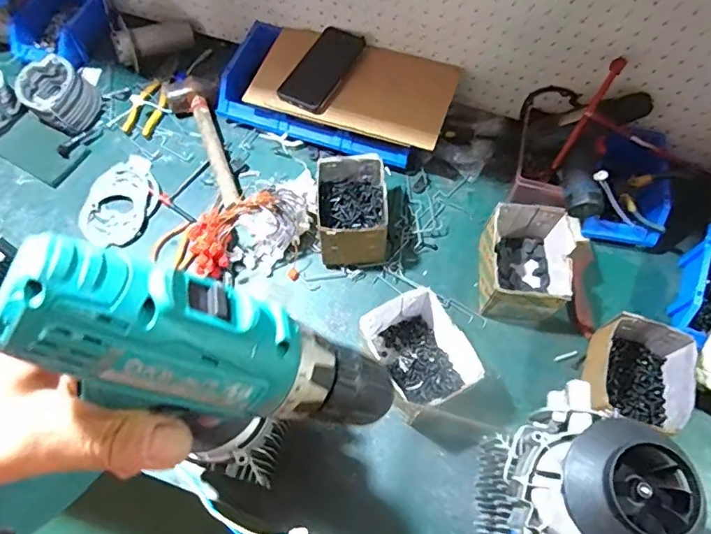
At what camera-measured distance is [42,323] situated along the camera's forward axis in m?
0.18

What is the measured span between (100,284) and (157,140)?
0.81 meters

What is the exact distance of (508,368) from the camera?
74.8 centimetres

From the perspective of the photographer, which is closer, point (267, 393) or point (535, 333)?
point (267, 393)

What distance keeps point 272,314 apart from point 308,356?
0.03m

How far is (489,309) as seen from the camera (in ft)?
2.48

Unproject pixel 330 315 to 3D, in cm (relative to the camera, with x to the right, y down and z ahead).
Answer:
(-3.8, 7.3, 79.4)

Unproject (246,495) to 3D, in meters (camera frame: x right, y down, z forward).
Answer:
(-0.143, 0.300, 0.690)

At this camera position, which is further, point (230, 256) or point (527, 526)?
point (230, 256)

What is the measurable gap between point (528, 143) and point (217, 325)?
2.471ft

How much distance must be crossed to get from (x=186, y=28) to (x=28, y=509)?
0.93 m

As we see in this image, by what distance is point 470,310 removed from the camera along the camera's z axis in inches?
30.93

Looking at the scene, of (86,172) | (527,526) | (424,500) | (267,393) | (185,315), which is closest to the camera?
(185,315)

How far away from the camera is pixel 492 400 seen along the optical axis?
0.73 metres

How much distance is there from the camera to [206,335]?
8.30 inches

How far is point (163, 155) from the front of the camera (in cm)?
90.8

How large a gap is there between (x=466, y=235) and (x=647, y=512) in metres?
0.51

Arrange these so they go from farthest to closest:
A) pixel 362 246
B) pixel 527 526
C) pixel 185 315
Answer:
pixel 362 246
pixel 527 526
pixel 185 315

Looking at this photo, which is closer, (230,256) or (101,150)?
(230,256)

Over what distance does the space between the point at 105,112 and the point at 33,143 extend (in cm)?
13.0

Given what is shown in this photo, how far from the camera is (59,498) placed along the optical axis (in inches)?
10.51

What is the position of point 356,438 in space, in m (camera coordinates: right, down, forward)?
(0.001, 0.234, 0.717)

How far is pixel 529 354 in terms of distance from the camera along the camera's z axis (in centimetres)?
76.1
